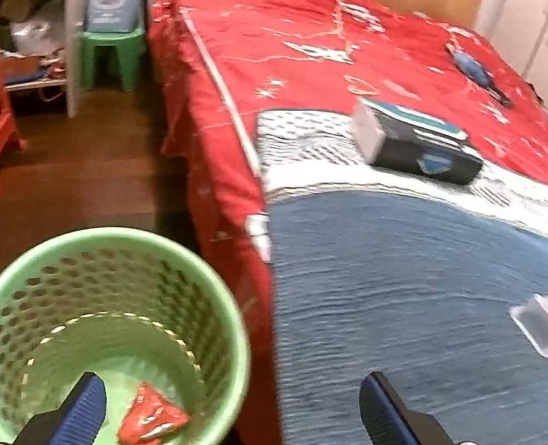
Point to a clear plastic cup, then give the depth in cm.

I don't see the clear plastic cup anywhere in the frame.

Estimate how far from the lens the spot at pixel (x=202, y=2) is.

About 102.1 centimeters.

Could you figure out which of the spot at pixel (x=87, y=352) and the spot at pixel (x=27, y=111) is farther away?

The spot at pixel (x=27, y=111).

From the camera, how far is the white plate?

The camera can't see the white plate from here.

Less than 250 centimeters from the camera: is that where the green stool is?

Yes.

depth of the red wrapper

About 43.6 centimeters.

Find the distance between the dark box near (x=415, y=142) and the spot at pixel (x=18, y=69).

About 143.5 centimeters.

